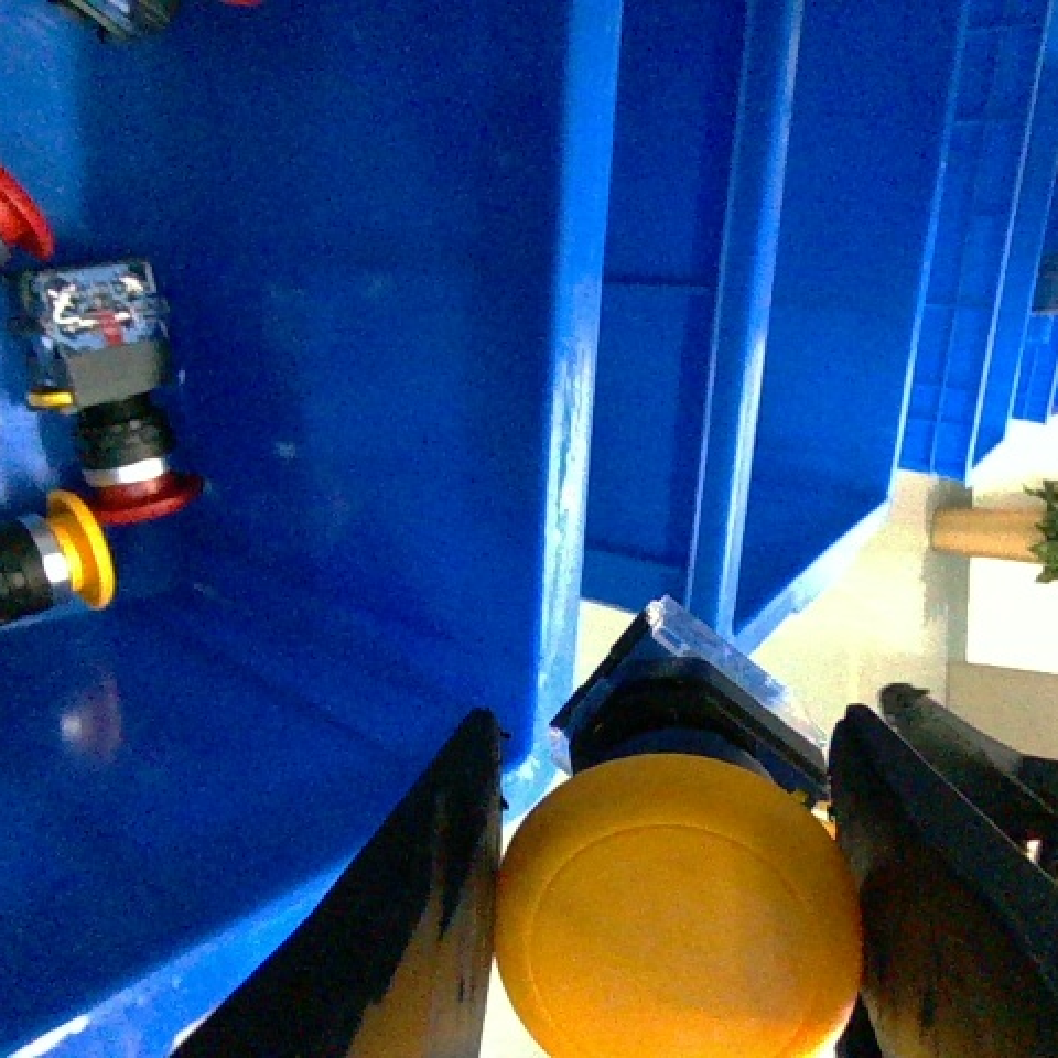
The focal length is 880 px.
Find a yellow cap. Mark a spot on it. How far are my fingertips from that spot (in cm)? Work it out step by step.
Where the fingertips would meet: at (653, 727), depth ≈ 10.2 cm
Yellow cap: at (677, 915), depth ≈ 8.3 cm
Forward = object depth − fingertip depth = 8.3 − 10.2 = -1.9 cm
Right of the fingertips ≈ 0.1 cm
Down from the fingertips ≈ 1.4 cm
Straight-line distance = √(forward² + right² + down²) = √((-1.9)² + 0.1² + 1.4²) = 2.4 cm
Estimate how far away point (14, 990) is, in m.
0.153
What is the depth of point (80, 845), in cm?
19.5
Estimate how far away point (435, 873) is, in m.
0.072
